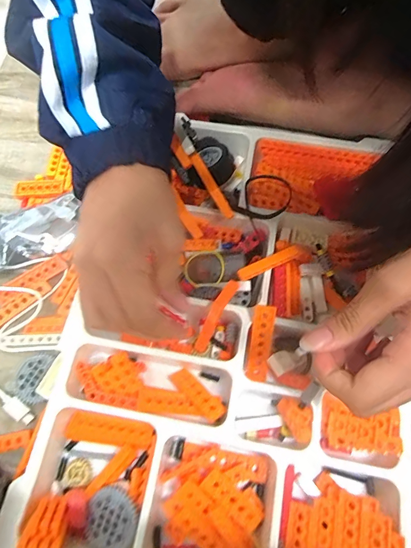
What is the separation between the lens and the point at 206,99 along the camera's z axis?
374 millimetres

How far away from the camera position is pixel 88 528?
0.252 meters

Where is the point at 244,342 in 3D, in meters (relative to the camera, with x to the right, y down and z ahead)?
(0.030, 0.053, 0.282)

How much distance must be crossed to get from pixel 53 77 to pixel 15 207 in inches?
7.48

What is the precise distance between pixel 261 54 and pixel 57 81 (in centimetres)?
23.7

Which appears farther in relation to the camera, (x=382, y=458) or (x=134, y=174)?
(x=382, y=458)

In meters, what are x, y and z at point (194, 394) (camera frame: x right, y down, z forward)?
(-0.009, 0.094, 0.285)

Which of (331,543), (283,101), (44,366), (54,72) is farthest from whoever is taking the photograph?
(283,101)

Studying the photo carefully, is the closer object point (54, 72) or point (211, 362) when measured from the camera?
point (54, 72)

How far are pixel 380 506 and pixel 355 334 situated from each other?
125 millimetres

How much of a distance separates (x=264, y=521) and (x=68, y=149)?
28.2cm

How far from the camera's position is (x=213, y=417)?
0.272m

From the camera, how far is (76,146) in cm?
22.7

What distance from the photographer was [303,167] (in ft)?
1.147

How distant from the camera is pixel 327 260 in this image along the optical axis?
0.318 metres

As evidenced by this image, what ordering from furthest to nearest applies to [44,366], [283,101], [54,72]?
[283,101]
[44,366]
[54,72]

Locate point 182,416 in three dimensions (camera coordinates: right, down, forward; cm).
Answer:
(-1.7, 10.6, 27.2)

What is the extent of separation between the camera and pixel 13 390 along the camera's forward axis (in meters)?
0.300

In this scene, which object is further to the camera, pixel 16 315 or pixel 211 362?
pixel 16 315

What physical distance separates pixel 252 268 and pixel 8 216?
0.241m

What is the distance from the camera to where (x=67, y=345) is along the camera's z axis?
0.286m

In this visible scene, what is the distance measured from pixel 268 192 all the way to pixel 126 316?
0.606 feet

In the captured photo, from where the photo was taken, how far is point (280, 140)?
352 millimetres
